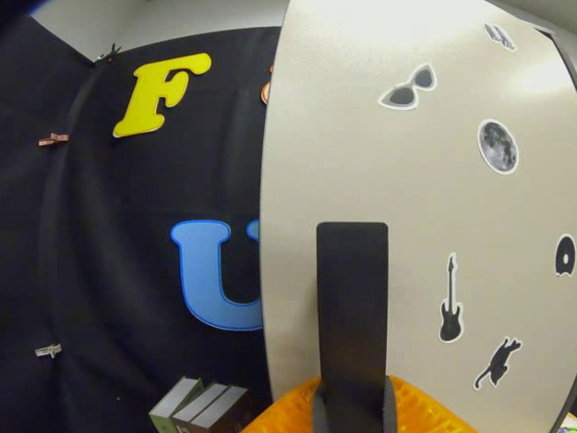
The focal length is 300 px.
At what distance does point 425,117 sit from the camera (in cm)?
18.8

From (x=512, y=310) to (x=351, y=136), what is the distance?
20.3cm

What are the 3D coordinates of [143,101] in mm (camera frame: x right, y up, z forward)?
(-467, 414, 796)

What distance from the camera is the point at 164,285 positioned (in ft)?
2.36

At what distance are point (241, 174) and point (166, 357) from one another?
0.58 meters

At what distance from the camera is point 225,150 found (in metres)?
0.76

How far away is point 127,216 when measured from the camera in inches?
29.47

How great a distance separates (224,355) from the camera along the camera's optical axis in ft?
2.25

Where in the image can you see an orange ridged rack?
[436, 426]

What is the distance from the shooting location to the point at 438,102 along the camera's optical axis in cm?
19.0

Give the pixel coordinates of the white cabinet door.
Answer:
(408, 186)

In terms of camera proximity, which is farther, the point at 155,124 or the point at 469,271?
the point at 155,124

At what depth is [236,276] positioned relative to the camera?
71.1 cm

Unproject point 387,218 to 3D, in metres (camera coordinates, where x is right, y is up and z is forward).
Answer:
(0.059, -0.001, 0.176)

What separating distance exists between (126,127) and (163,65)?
0.26 m

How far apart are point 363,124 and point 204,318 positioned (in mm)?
680

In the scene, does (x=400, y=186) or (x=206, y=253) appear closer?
(x=400, y=186)

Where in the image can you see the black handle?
(352, 316)

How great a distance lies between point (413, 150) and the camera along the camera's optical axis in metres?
0.18

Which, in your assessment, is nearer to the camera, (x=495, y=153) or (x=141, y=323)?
(x=495, y=153)
